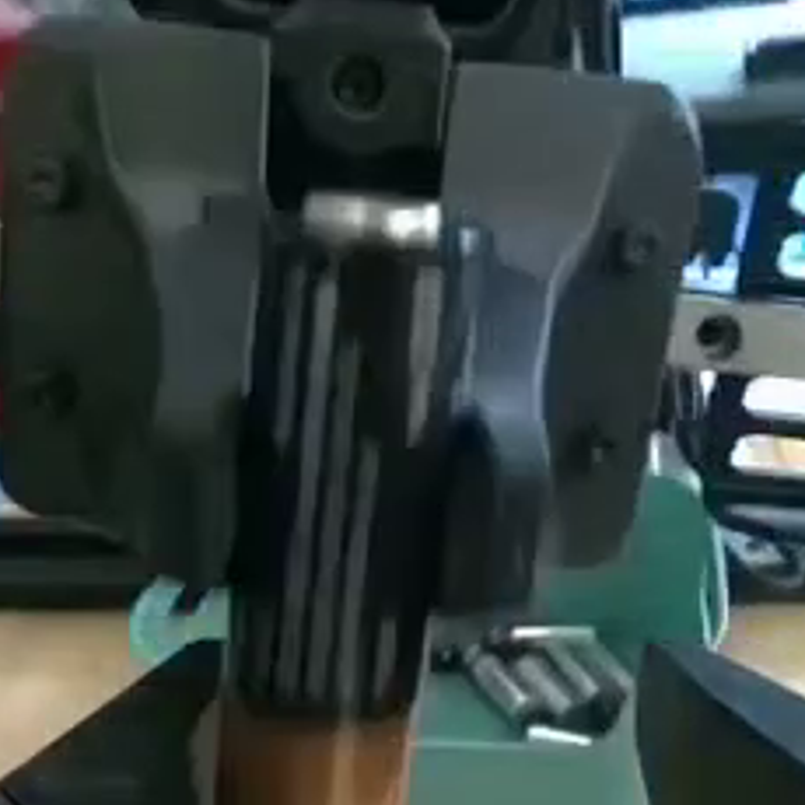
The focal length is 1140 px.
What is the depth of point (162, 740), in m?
0.081
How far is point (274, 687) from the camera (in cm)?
7.5
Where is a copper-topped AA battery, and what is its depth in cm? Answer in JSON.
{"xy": [362, 313], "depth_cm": 7.0}
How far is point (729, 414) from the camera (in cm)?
16.4
